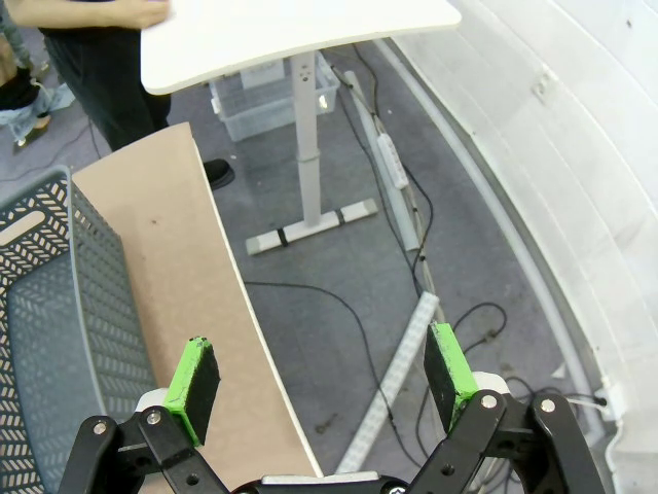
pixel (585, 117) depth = 0.84 metres
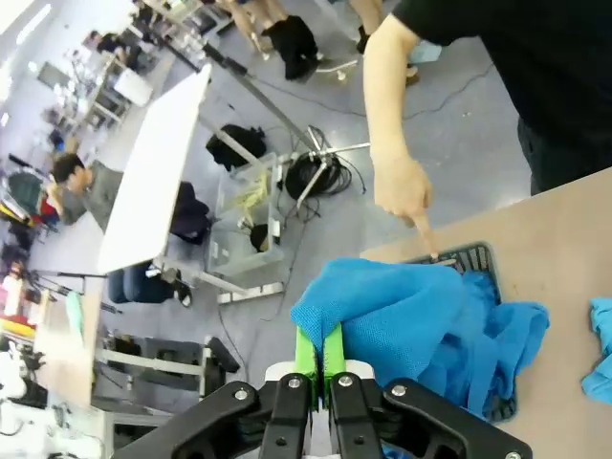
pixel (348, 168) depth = 2.06 metres
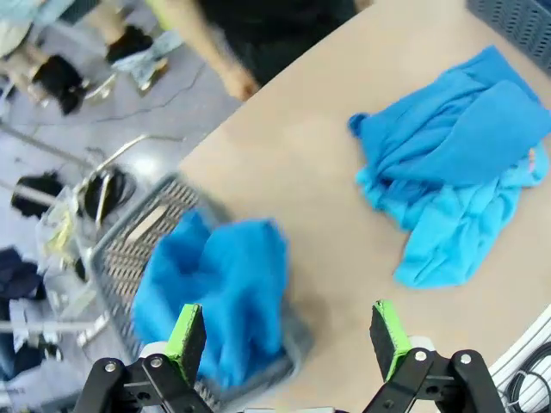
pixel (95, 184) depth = 1.87 metres
